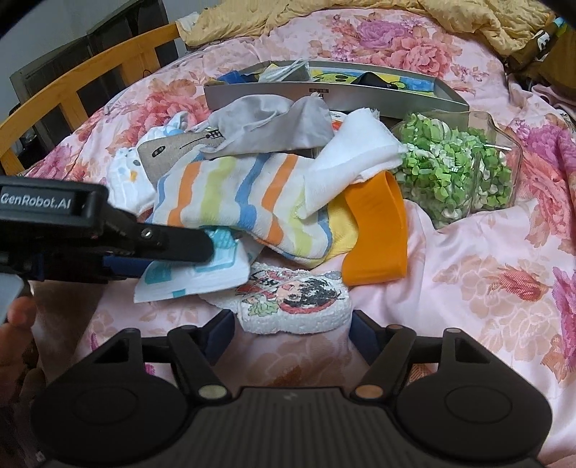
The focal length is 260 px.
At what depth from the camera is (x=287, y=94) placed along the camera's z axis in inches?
11.22

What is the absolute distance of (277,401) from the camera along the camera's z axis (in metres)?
0.05

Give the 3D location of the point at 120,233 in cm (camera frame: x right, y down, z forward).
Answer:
(-7.1, -0.7, 9.4)

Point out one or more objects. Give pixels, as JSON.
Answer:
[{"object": "grey tray", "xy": [324, 95]}, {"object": "headboard rail", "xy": [90, 72]}, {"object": "striped towel", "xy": [245, 191]}]

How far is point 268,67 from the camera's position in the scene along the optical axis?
0.45 meters

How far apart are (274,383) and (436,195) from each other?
0.19 m

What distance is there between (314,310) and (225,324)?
1.71 inches

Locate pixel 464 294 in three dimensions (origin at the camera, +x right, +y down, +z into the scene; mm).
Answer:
(125, 32, 162)

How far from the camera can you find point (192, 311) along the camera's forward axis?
0.528 feet

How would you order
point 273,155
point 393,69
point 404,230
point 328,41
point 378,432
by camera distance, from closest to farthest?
point 378,432, point 404,230, point 273,155, point 393,69, point 328,41

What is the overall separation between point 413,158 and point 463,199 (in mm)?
60

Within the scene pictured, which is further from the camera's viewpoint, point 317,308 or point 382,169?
point 382,169

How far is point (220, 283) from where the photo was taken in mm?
137

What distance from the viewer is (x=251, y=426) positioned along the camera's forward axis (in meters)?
0.04

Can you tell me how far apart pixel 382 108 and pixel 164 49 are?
0.66 m

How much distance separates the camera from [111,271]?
0.15 m

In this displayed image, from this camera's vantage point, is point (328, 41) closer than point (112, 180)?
No

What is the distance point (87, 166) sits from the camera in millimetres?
260
